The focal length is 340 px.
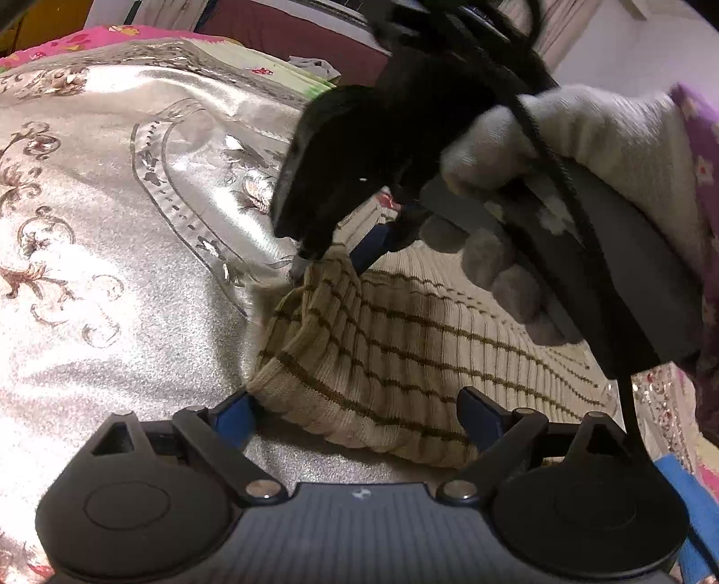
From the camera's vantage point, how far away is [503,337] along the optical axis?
0.224 meters

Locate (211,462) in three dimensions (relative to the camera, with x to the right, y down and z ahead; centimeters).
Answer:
(-3.5, 3.5, 6.8)

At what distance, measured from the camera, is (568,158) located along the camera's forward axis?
76 mm

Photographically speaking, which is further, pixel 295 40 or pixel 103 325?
pixel 295 40

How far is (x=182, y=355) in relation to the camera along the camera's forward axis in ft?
0.427

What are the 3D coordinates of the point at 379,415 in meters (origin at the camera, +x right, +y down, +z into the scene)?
(0.008, 0.045, 0.141)

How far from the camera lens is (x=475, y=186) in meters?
0.095

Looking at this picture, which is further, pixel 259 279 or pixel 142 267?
pixel 259 279

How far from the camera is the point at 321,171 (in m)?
0.124

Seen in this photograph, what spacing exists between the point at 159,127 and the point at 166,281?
182 mm

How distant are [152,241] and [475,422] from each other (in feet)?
0.589

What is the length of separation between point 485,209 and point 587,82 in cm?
244.7

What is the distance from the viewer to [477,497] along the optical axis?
57 millimetres

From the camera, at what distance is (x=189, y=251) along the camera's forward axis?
168 mm

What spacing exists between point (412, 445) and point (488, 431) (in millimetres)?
51

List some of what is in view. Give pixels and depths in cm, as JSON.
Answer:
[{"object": "striped knit garment", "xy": [383, 359], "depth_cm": 17.2}]

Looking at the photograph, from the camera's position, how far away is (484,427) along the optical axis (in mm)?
108

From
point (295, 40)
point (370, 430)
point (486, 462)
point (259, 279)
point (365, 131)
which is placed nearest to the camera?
point (486, 462)
